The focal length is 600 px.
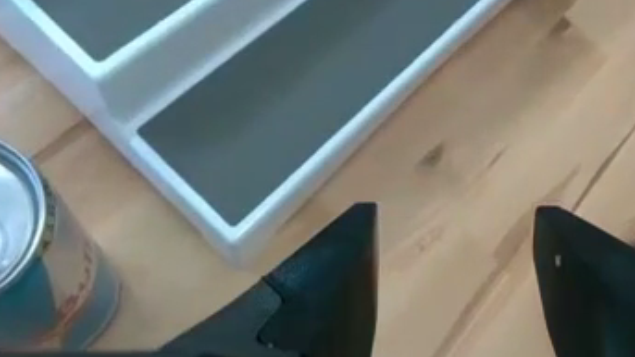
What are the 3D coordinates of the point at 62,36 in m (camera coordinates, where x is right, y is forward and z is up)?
(-0.100, 0.249, 0.057)

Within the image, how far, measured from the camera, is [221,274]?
12.11 inches

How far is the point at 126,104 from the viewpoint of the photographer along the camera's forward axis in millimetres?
272

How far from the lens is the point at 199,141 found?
289 mm

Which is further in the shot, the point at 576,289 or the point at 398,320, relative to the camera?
the point at 398,320

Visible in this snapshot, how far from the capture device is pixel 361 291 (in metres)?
0.085

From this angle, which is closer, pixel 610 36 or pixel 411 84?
pixel 411 84

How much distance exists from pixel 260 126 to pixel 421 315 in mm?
127

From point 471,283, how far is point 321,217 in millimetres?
88

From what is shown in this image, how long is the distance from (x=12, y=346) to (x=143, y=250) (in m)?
0.092

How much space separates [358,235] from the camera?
0.091 m

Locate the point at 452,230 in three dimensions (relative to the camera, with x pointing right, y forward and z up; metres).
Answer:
(0.076, 0.330, -0.029)

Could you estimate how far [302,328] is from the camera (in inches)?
2.56

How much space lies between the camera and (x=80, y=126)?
0.323m

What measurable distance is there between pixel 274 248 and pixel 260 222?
3.8 centimetres

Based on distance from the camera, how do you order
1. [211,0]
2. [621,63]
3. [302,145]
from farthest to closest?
[621,63], [302,145], [211,0]

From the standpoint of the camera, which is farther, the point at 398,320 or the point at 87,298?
the point at 398,320

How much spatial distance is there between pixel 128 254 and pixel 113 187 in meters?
0.035

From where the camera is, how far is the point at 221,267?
309 millimetres

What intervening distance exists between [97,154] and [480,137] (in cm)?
21.0

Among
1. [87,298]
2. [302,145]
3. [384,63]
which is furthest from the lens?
[384,63]

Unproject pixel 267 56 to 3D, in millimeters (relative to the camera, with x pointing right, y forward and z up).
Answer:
(-25, 308, 62)

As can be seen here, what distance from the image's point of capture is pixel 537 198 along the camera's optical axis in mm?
344
